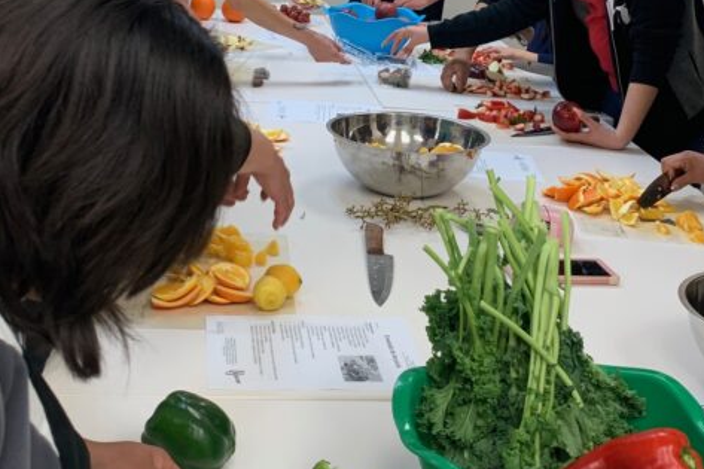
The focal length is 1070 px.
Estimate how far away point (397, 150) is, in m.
2.176
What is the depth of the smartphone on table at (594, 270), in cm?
187.7
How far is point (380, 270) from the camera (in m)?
1.800
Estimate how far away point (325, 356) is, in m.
1.522
